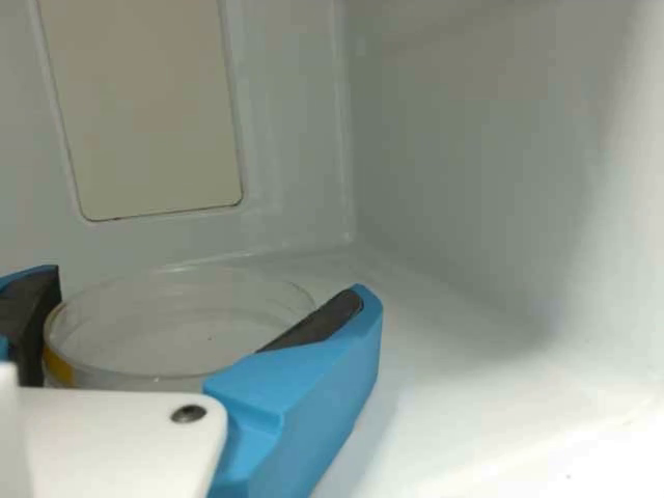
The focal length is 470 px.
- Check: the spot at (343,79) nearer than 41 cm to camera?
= yes
